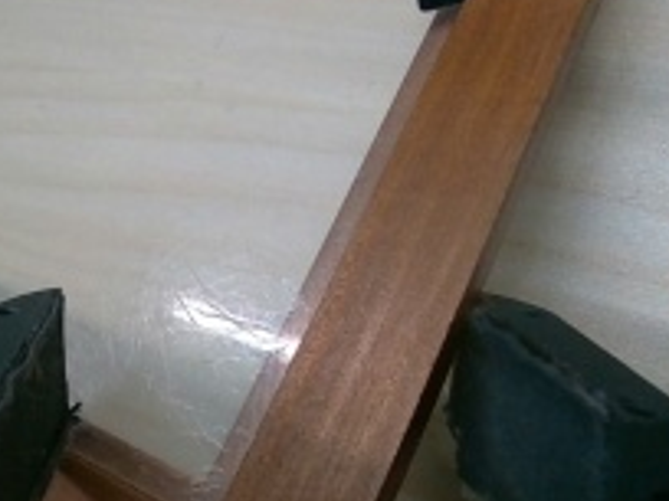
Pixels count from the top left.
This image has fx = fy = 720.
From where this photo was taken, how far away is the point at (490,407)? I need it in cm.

8.4

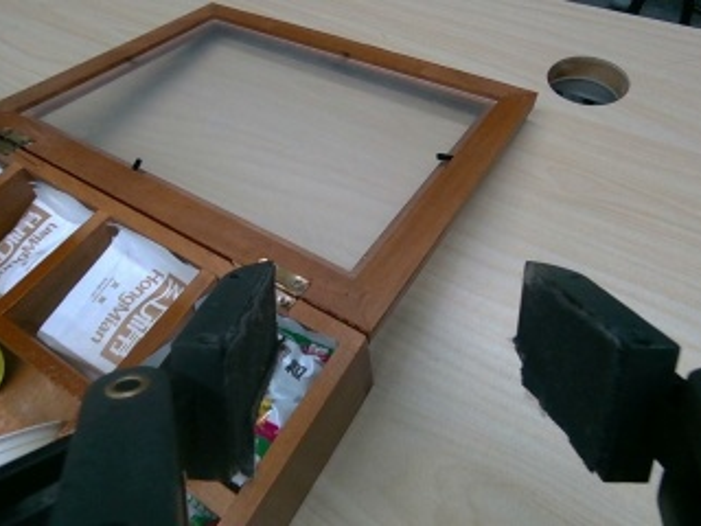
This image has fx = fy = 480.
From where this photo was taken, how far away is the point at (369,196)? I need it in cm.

26.6

